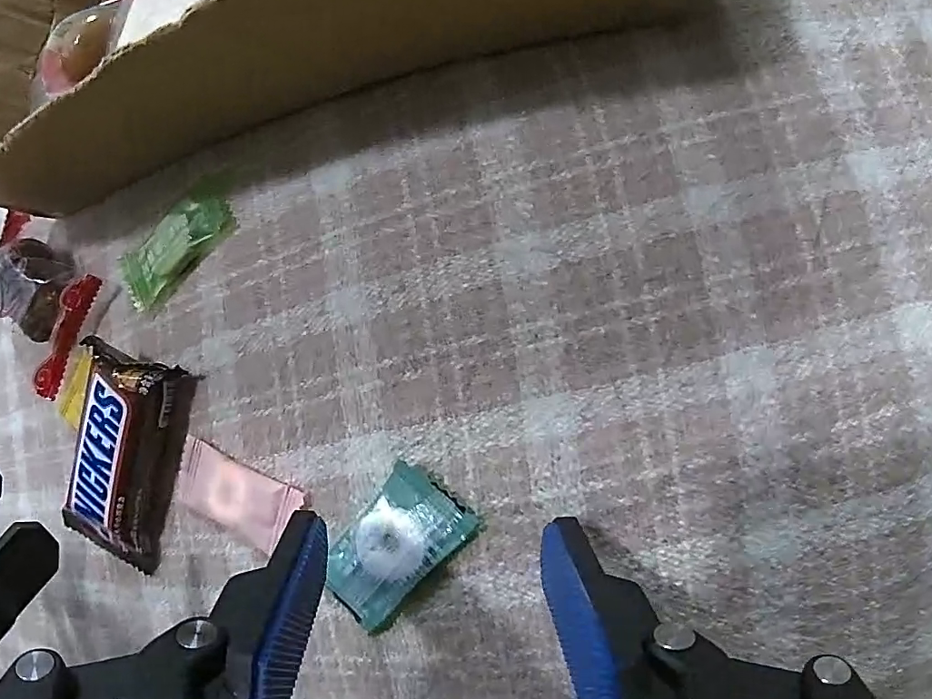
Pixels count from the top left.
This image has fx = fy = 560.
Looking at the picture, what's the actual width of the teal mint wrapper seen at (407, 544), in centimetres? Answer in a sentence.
The width of the teal mint wrapper seen at (407, 544) is 2.3 centimetres.
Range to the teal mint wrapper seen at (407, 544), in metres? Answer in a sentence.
The distance from the camera to the teal mint wrapper seen at (407, 544) is 0.134 metres.
